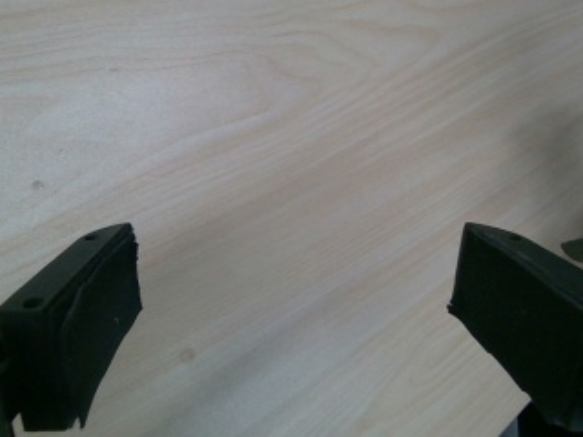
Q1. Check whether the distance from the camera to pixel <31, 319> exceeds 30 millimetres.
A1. Yep

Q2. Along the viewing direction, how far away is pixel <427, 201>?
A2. 229 millimetres from the camera.

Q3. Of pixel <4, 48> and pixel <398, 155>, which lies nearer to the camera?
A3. Going with pixel <4, 48>.

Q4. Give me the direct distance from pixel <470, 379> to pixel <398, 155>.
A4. I get 142 millimetres.

